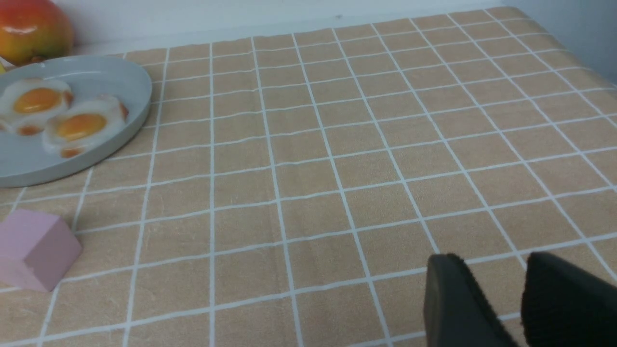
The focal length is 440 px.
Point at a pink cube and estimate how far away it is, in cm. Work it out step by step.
Location: (39, 244)
Edge pixels: (33, 289), (44, 213)
Size in the image = √((44 - 33)² + (289 - 213)²) = 77 px
Physical size ≈ 4.7 cm
Depth = focal length × physical size / size in the image = 440 × 4.7 / 77 = 26.9 cm
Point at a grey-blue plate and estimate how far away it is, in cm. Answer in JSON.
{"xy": [97, 75], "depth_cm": 45.9}
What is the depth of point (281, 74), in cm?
45.3
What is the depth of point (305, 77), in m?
0.447
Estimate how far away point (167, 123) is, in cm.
40.0
